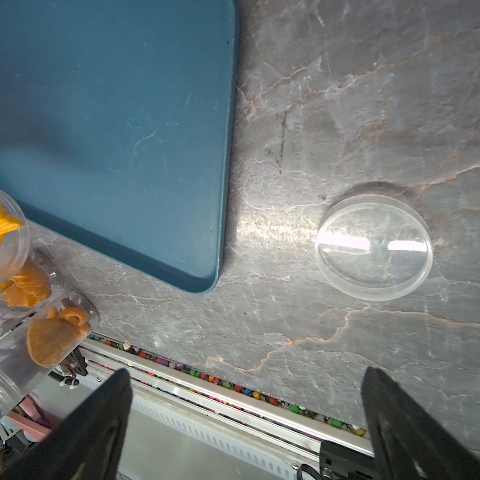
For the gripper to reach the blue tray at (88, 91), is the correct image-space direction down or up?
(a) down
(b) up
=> b
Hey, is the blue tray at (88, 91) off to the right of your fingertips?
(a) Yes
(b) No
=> b
